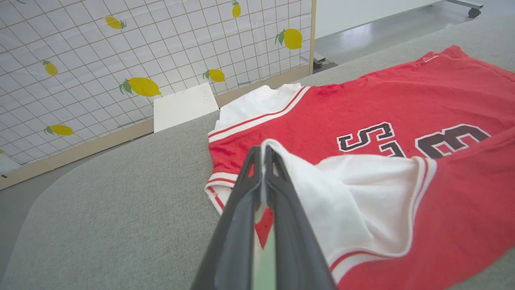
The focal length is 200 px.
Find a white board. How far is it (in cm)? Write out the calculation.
Pixel: (188, 104)
Opposite edges: (154, 116), (213, 95)
Size in pixels = √((213 - 154)² + (116 - 95)²) = 63 px
Real size ≈ 22.4 cm
Depth = focal length × real size / size in pixels = 200 × 22.4 / 63 = 71.1 cm
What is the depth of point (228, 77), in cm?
80.6
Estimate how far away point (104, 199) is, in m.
0.239
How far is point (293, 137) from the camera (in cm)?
23.9
